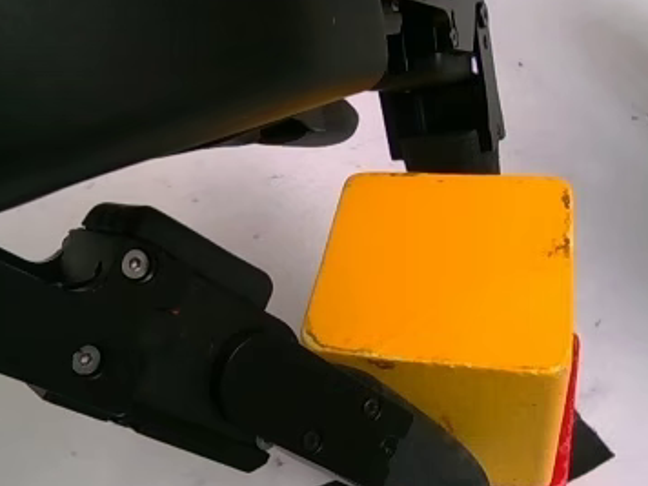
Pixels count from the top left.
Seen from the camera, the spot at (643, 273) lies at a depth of 21.9 centimetres.
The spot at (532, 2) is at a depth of 28.1 centimetres.
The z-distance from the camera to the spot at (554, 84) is 25.9 centimetres.
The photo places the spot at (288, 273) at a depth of 22.7 centimetres.
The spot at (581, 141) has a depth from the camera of 24.6 centimetres.
